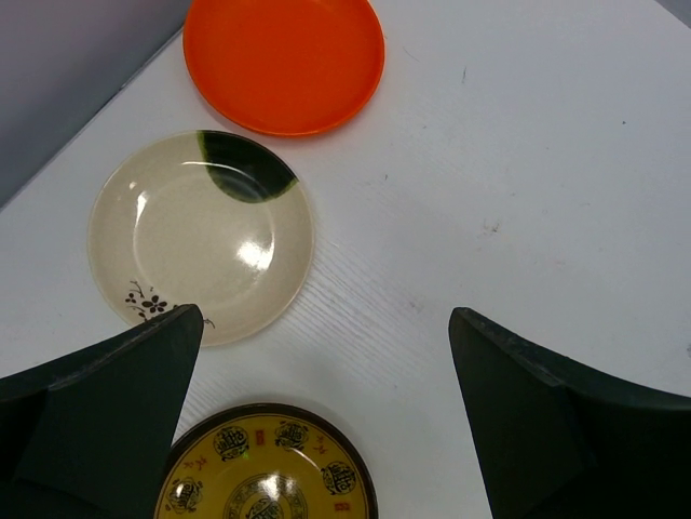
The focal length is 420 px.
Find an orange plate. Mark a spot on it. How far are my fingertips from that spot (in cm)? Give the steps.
Where the fingertips would meet: at (325, 314), depth ≈ 14.9 cm
Orange plate: at (283, 60), depth ≈ 32.6 cm
Ahead = object depth - fingertip depth = 32.6 - 14.9 = 17.7 cm
Right of the fingertips ≈ -3.9 cm
Down from the fingertips ≈ -17.7 cm
Straight-line distance = √(ahead² + right² + down²) = √(17.7² + (-3.9)² + (-17.7)²) = 25.3 cm
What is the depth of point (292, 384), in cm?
29.3
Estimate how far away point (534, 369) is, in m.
0.089
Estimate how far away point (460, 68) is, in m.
0.350
